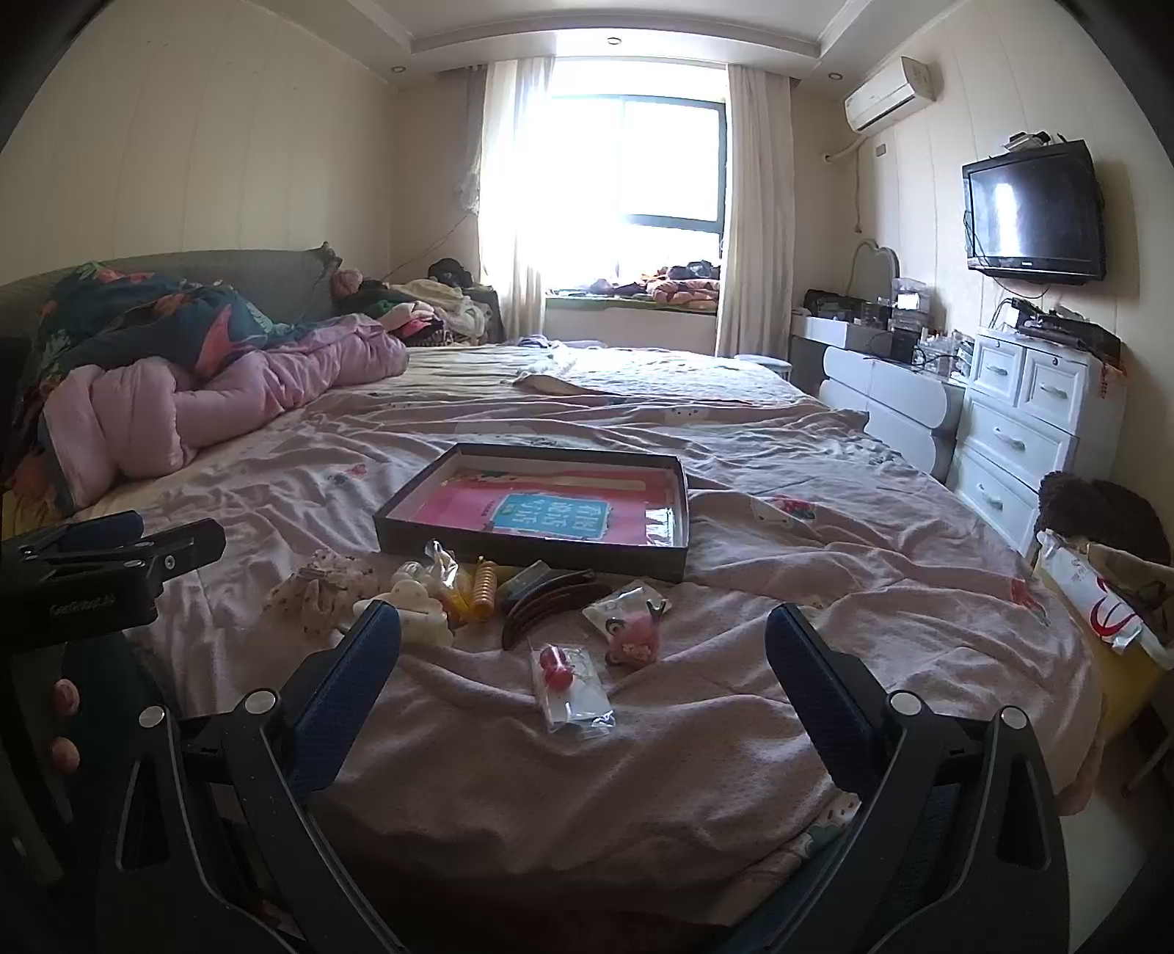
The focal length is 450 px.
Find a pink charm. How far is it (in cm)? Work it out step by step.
Pixel: (633, 637)
Endpoints: (606, 627), (660, 636)
Apparent span = √((660 − 606)² + (636 − 627)²) = 55 px
Actual span ≈ 3.6 cm
Depth = focal length × actual span / apparent span = 450 × 3.6 / 55 = 29.5 cm
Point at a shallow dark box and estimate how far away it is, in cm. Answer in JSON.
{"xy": [401, 534], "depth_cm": 40.6}
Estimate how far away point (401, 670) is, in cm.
26.8
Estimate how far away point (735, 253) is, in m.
2.56
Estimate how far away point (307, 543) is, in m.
0.40
